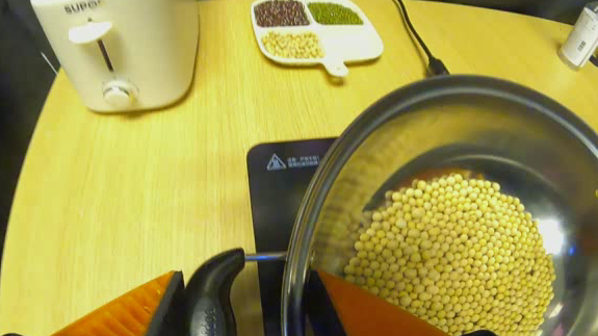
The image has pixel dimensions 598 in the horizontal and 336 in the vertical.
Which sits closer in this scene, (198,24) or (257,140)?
(257,140)

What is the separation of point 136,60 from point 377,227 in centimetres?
22.5

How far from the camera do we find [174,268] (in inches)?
8.63

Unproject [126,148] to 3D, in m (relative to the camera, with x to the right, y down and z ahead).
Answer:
(-0.153, -0.018, 0.267)

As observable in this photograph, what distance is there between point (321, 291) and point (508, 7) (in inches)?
27.34

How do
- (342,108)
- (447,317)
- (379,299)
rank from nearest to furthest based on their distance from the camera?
(379,299)
(447,317)
(342,108)

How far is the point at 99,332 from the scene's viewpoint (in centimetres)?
8.4

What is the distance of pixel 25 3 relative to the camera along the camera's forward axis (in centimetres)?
30.2

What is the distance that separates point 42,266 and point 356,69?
0.381m

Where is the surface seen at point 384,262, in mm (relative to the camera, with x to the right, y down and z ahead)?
(53, 65, 191)

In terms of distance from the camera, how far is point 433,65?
1.138 feet

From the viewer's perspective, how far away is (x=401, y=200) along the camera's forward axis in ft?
0.691

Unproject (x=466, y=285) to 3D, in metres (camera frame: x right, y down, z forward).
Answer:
(0.112, 0.088, 0.186)

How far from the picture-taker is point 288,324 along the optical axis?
119 millimetres

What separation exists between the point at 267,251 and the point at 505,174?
0.187m

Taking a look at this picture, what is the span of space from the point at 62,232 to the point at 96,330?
0.586 ft

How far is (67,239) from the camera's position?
213mm

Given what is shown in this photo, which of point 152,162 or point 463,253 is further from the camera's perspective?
point 152,162

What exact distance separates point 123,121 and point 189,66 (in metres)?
0.089

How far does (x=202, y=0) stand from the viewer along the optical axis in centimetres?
40.5

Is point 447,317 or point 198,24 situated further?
point 198,24

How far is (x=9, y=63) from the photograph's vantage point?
347 mm

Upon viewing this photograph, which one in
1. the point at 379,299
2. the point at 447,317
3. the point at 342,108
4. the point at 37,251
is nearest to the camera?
the point at 379,299
